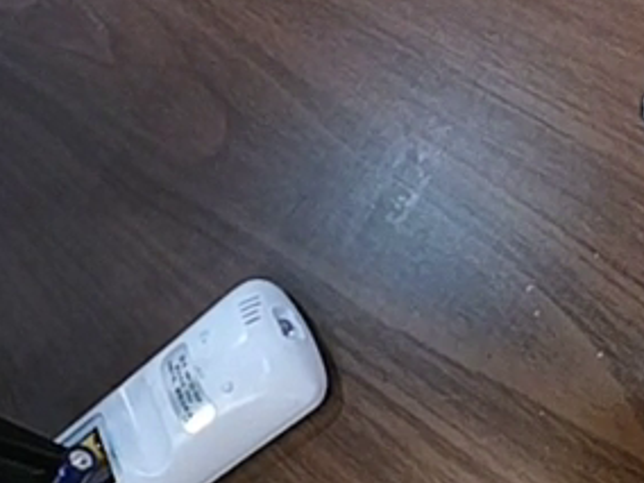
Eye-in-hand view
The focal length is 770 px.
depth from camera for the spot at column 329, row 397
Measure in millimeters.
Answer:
221 millimeters.
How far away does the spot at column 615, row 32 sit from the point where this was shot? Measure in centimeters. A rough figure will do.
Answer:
21 centimeters.
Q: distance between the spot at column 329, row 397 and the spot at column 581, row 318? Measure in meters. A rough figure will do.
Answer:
0.08 meters.
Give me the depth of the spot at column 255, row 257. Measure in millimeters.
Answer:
252 millimeters.
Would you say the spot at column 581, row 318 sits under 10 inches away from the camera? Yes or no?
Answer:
Yes.
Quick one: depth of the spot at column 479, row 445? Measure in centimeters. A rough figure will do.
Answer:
19 centimeters.
